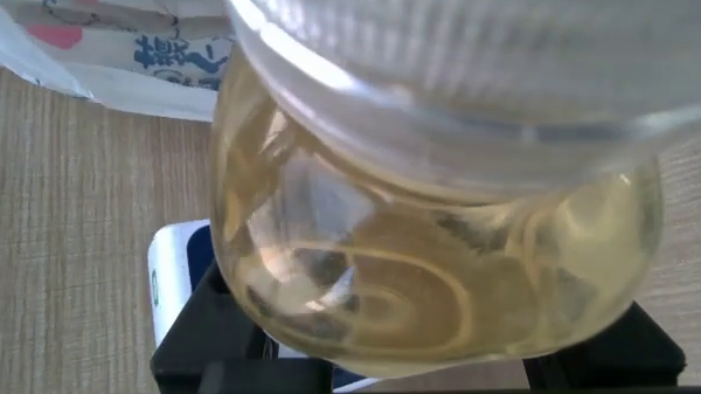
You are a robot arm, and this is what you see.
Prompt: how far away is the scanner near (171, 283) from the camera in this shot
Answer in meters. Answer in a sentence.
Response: Its depth is about 0.172 m.

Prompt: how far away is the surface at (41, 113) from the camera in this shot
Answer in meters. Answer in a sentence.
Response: Its depth is about 0.219 m.

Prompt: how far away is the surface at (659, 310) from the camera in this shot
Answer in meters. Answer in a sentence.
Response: Its depth is about 0.298 m.

